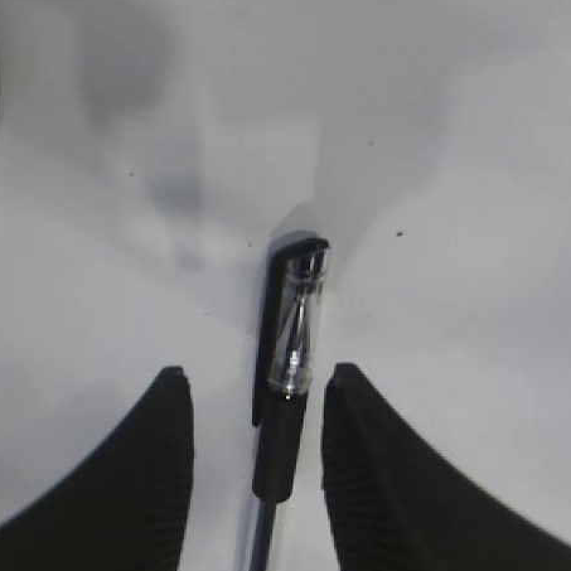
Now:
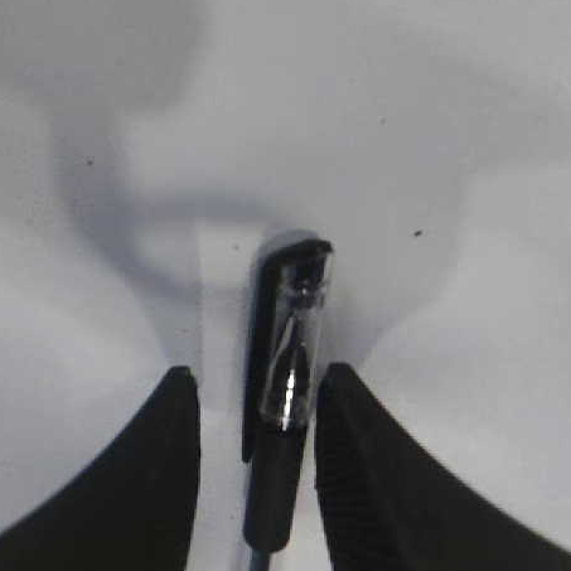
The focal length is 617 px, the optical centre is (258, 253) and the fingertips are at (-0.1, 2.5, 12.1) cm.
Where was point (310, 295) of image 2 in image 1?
[311, 283]
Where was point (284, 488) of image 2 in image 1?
[287, 448]
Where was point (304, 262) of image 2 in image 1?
[306, 256]
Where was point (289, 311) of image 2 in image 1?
[293, 297]
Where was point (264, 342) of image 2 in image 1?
[272, 322]
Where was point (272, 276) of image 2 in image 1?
[280, 267]
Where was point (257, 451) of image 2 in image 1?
[265, 415]
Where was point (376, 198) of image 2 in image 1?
[364, 204]
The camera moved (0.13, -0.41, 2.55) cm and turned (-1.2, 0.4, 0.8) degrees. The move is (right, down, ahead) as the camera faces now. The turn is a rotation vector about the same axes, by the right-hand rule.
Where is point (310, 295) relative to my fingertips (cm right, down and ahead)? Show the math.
In image 1: (311, 283)
Lens distortion: small
Without the rotation = (311, 283) rotated by (1.2, -0.4, -0.8) degrees = (307, 269)
Shift in y = 269 - 295 = -26 px
Pixels from centre = 269 - 253 = 16 px
Depth = (focal length * move down - pixels from centre * move ahead) / shift = (617 * (-0.41) - 16 * 2.55) / (-26) = (-252.97 - 40.8) / (-26) = -293.77 / (-26) = 11.3 cm
Right of the camera = (x - centre x) * depth / focal length = (310 - 258) * 11.3 / 617 = 1.0 cm
Down from the camera = (y - centre y) * depth / focal length = (295 - 253) * 11.3 / 617 = 0.8 cm
From the fingertips = (right, down, depth) - fingertips = (1.0, 0.8, 11.3) - (-0.1, 2.5, 12.1) = (1.1, -1.7, -0.8) cm
Between the fingers? no
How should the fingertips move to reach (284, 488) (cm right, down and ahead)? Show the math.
In image 1: (287, 448)
Lens distortion: small
Without the rotation = (287, 448) rotated by (1.2, -0.4, -0.8) degrees = (285, 433)
Shift in y = 433 - 488 = -55 px
Pixels from centre = 433 - 253 = 180 px
Depth = (focal length * move down - pixels from centre * move ahead) / shift = (617 * (-0.41) - 180 * 2.55) / (-55) = (-252.97 - 459) / (-55) = -711.97 / (-55) = 12.9 cm
Right of the camera = (x - centre x) * depth / focal length = (284 - 258) * 12.9 / 617 = 0.5 cm
Down from the camera = (y - centre y) * depth / focal length = (488 - 253) * 12.9 / 617 = 4.9 cm
From the fingertips = (right, down, depth) - fingertips = (0.5, 4.9, 12.9) - (-0.1, 2.5, 12.1) = (0.6, 2.4, 0.8) cm
Between the fingers? no
